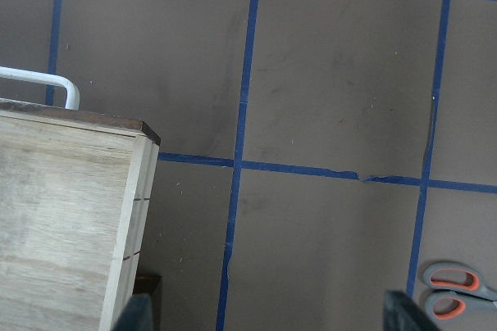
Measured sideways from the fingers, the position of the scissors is 282 millimeters to the right.
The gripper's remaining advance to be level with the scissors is 313 millimeters.
